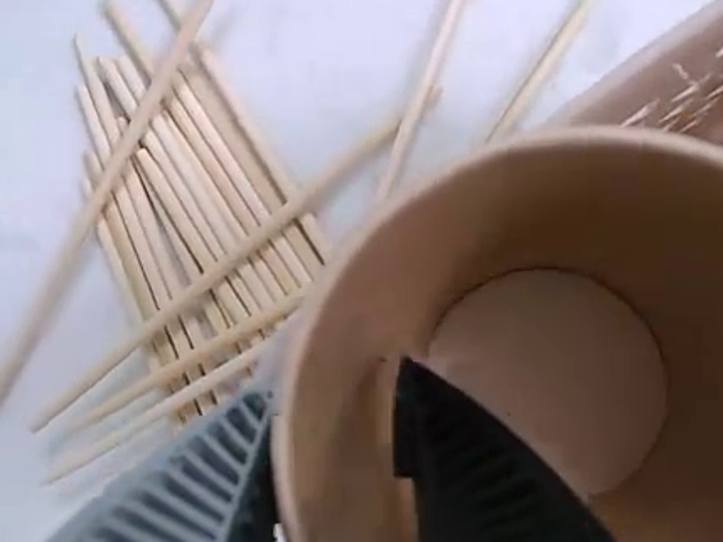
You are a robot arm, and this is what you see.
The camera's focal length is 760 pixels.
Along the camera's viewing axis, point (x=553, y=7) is 25.0 centimetres out.
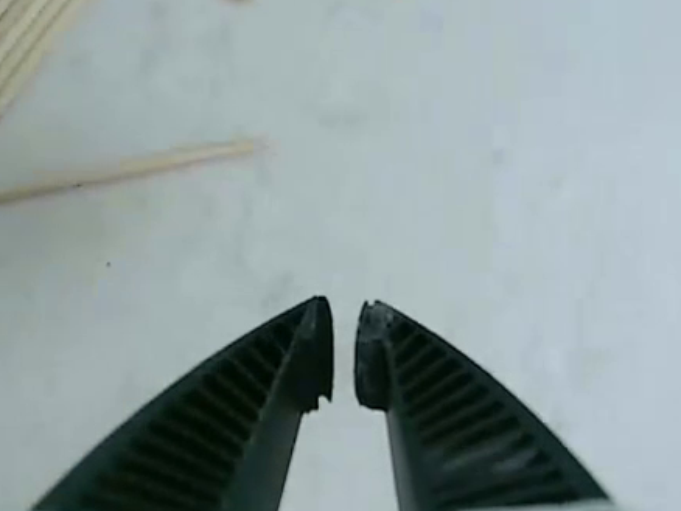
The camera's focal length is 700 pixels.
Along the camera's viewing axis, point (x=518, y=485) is 8.5 centimetres out.
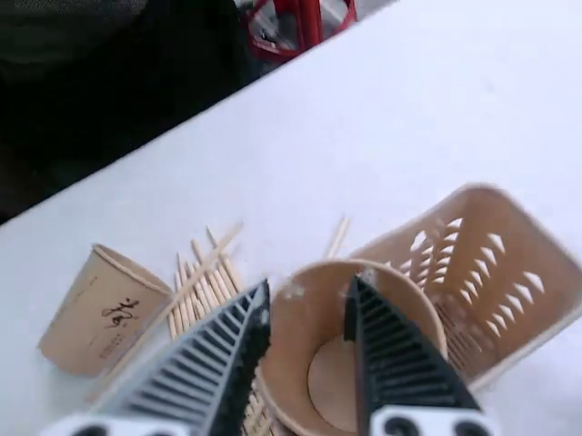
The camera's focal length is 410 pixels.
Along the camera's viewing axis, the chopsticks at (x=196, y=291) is 34.3 centimetres out.
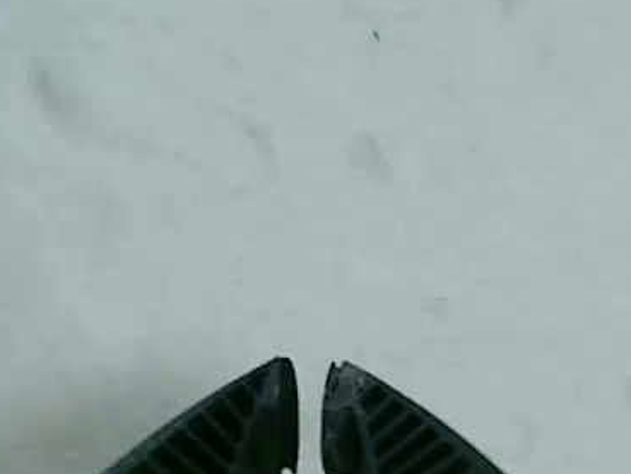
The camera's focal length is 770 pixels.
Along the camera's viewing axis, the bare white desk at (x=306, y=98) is 15.9 centimetres out.
